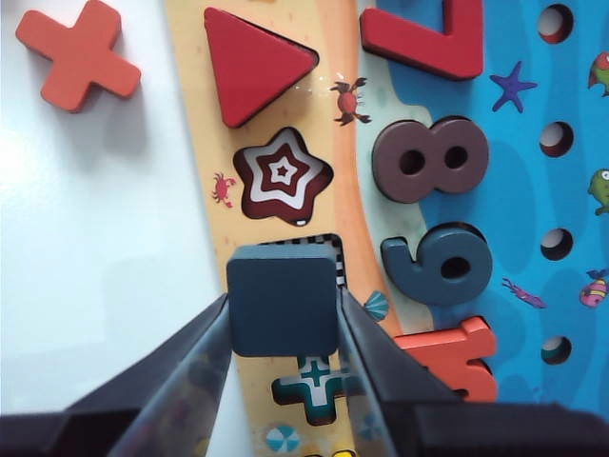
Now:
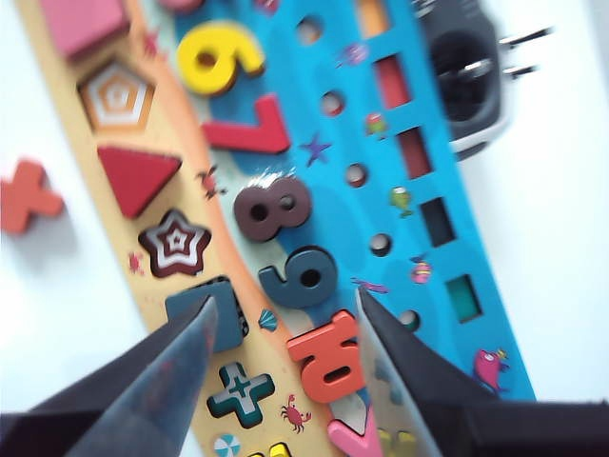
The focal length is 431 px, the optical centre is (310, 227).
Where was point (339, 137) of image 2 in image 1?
[549, 77]
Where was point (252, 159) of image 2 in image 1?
[417, 80]
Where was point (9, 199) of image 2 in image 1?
[64, 55]
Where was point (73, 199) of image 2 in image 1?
[154, 79]
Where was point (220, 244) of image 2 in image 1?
[341, 191]
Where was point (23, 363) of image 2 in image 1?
[50, 289]
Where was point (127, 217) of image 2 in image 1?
[225, 123]
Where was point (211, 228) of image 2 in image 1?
[335, 166]
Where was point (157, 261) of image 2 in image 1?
[250, 194]
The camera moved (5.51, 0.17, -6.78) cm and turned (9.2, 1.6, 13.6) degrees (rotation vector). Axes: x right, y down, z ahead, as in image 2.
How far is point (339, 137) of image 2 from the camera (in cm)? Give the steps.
Same point in image 1: (549, 77)
Lens distortion: small
With the camera's turn undone = (549, 77) rotated by (-9.2, -1.6, -13.6) degrees = (491, 105)
Disparity in x = 491 - 339 = 152 px
Pixels from centre = 491 - 310 = 181 px
Depth = (focal length * move right - pixels from centre * move ahead) / disparity = (431 * 5.51 - 181 * (-6.78)) / 152 = (2374.81 - (-1227.18)) / 152 = 3601.99 / 152 = 23.7 cm
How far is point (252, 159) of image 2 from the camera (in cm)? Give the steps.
Same point in image 1: (417, 80)
Lens distortion: small
With the camera's turn undone = (417, 80) rotated by (-9.2, -1.6, -13.6) degrees = (372, 136)
Disparity in x = 372 - 252 = 120 px
Pixels from centre = 372 - 310 = 62 px
Depth = (focal length * move right - pixels from centre * move ahead) / disparity = (431 * 5.51 - 62 * (-6.78)) / 120 = (2374.81 - (-420.36)) / 120 = 2795.17 / 120 = 23.3 cm
